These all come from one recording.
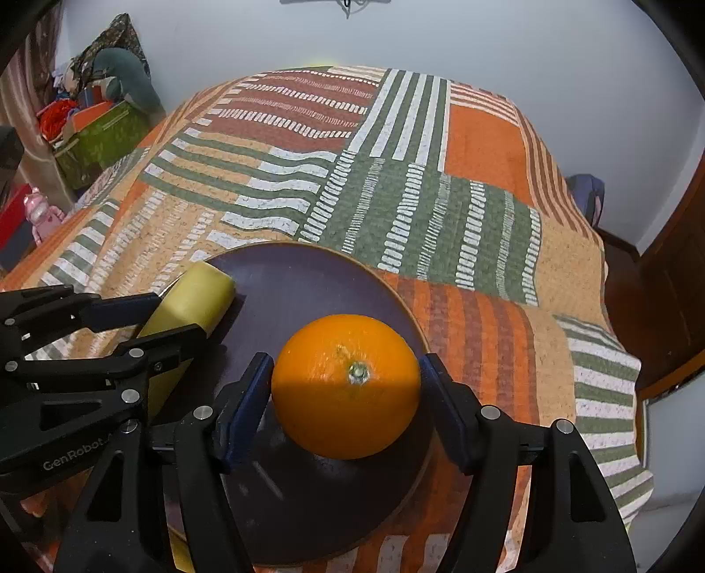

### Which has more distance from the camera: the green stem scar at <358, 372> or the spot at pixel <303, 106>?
the spot at pixel <303, 106>

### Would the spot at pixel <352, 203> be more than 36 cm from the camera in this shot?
nope

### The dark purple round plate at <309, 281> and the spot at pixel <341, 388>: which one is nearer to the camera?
the spot at pixel <341, 388>

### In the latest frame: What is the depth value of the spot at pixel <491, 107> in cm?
30.6 cm

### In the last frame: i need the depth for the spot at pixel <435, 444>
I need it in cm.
11.4 cm

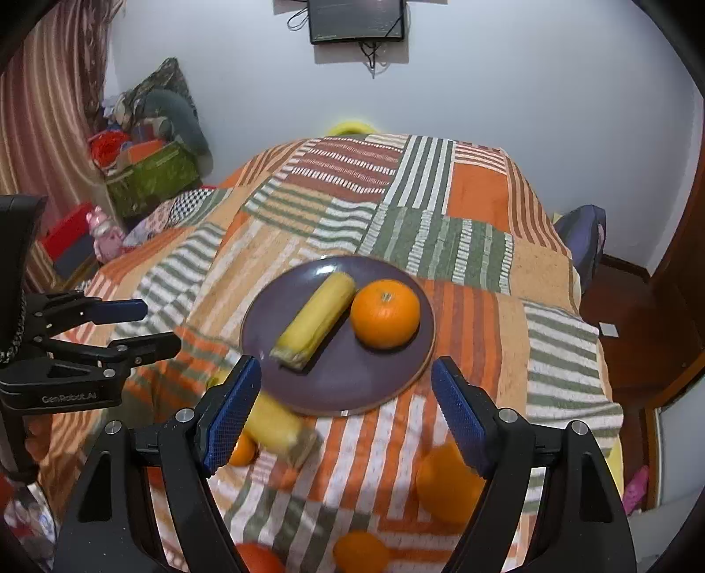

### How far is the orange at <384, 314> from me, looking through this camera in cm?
22.6 cm

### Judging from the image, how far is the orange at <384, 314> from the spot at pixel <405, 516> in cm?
16.6 cm

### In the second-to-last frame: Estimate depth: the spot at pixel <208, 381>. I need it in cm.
13.5 cm

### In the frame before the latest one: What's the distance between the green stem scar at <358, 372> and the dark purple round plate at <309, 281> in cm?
8.0 cm

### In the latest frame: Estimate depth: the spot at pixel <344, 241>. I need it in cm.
36.3 cm

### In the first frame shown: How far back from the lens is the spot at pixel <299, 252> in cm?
17.2 cm

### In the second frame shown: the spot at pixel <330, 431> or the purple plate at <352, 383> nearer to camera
the spot at pixel <330, 431>

